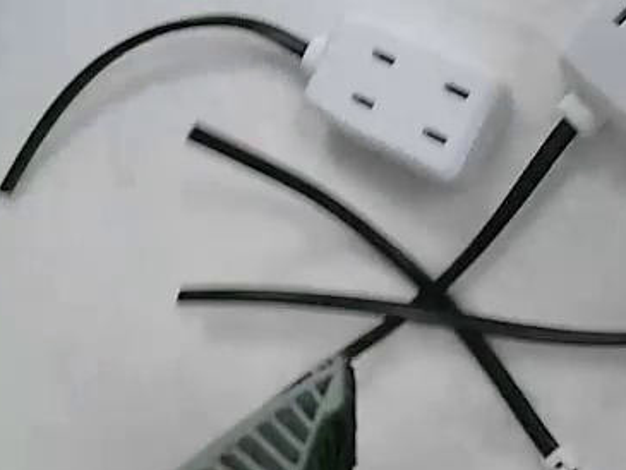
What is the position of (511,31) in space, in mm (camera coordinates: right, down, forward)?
(53, -54, 204)

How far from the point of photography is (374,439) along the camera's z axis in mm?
215

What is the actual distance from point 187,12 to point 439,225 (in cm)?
10.4

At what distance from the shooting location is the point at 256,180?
234 millimetres

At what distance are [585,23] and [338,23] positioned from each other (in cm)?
6.3

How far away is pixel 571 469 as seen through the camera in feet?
0.61

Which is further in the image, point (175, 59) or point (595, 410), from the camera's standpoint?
point (175, 59)

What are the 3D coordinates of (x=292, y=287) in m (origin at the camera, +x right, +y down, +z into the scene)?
(-0.006, 0.015, 0.227)

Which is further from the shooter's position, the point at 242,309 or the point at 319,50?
the point at 242,309

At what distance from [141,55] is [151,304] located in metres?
0.08

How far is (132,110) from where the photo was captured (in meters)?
0.25

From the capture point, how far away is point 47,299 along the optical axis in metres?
0.26

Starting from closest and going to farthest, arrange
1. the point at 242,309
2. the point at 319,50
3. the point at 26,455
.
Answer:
1. the point at 319,50
2. the point at 242,309
3. the point at 26,455

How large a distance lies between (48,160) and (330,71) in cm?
11.1

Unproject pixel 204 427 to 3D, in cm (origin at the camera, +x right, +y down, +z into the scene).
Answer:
(-3.2, 5.8, 23.7)

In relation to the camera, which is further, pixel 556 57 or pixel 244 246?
pixel 244 246

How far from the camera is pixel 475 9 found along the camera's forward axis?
0.684ft

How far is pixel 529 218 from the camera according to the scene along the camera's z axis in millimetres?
200

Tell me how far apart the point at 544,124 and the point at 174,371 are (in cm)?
13.2

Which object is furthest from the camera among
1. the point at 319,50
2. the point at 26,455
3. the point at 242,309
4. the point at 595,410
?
the point at 26,455

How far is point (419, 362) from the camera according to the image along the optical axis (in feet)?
0.69

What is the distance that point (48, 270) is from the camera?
263mm

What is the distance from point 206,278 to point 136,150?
47 millimetres
